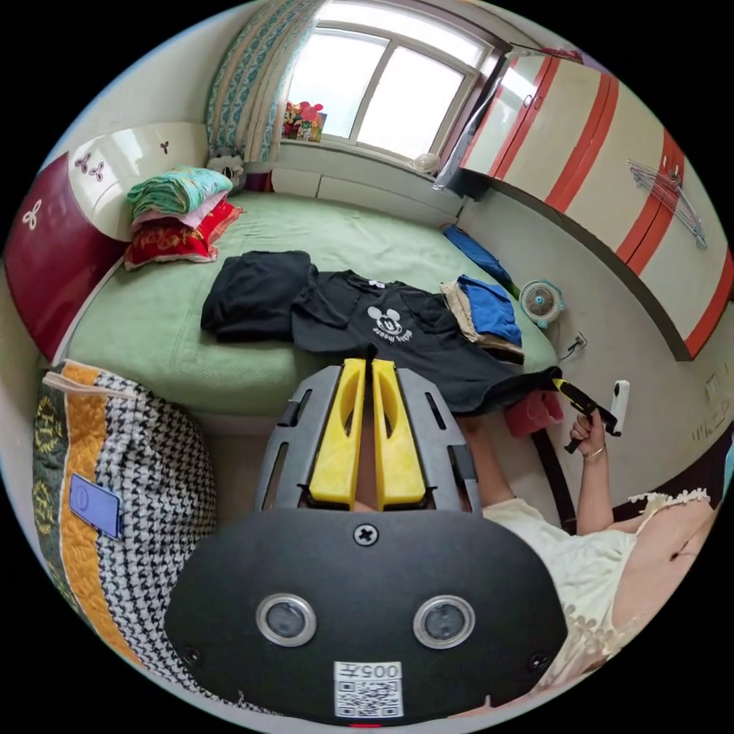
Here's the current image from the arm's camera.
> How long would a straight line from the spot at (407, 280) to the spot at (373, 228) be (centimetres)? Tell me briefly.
Measured in 3D, the distance from the spot at (407, 280) to the spot at (373, 228) is 80 cm.
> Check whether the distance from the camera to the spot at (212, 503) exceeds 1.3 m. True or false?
False
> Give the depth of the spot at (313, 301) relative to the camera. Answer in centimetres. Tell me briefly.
The distance from the camera to the spot at (313, 301) is 73 cm.
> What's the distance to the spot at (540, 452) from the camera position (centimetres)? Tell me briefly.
The camera sees the spot at (540, 452) at a depth of 152 cm.
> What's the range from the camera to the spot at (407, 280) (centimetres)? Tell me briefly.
The camera is separated from the spot at (407, 280) by 110 cm.
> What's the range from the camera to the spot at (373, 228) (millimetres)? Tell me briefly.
The distance from the camera to the spot at (373, 228) is 1515 mm.
